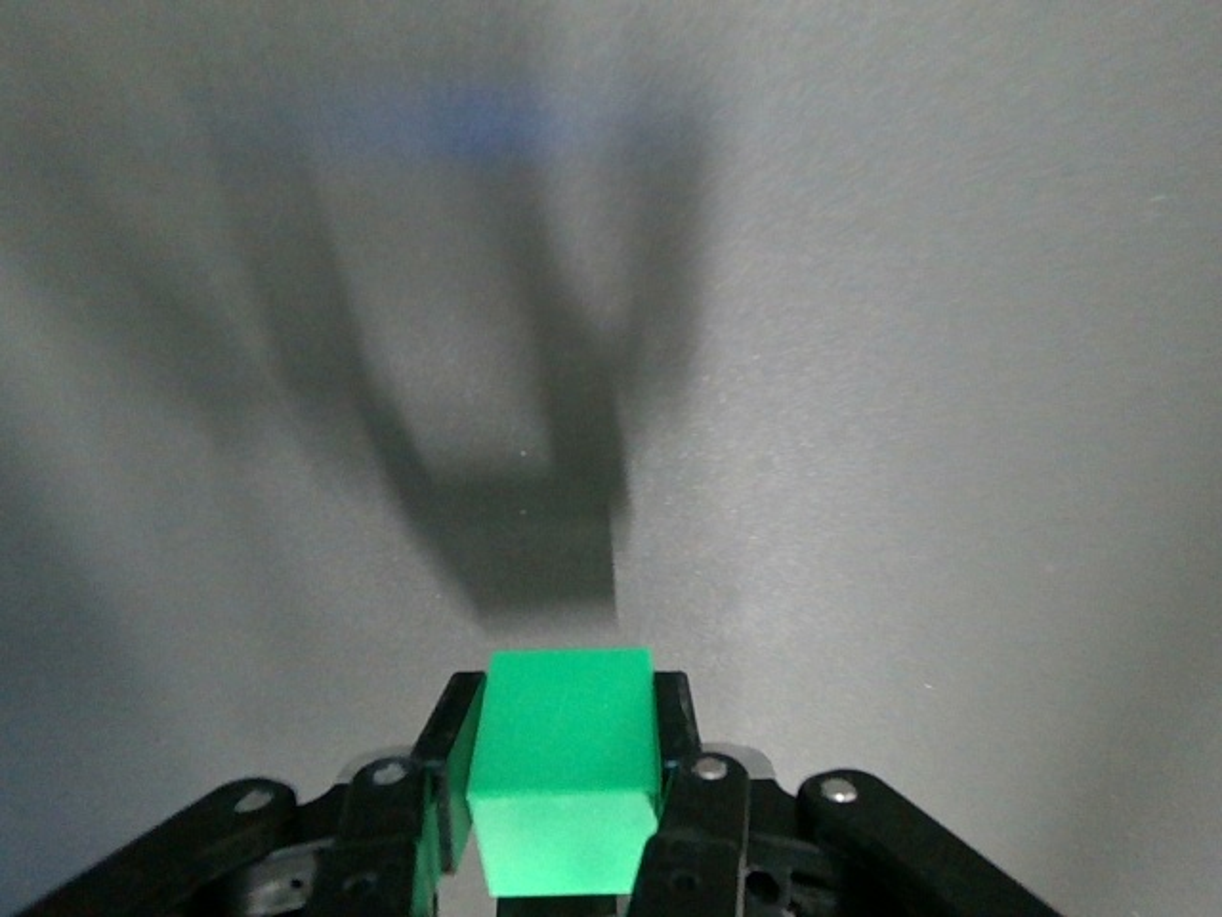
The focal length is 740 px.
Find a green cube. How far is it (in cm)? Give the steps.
Pixel: (562, 793)
Edge pixels: (469, 775), (656, 770)
Size in the image = √((656 − 469)² + (775 − 770)²) = 187 px
True size ≈ 3.2 cm
Distance = focal length × true size / size in the image = 740 × 3.2 / 187 = 12.7 cm
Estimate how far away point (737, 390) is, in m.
0.161
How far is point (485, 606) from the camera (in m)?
0.190
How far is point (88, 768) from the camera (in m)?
0.214
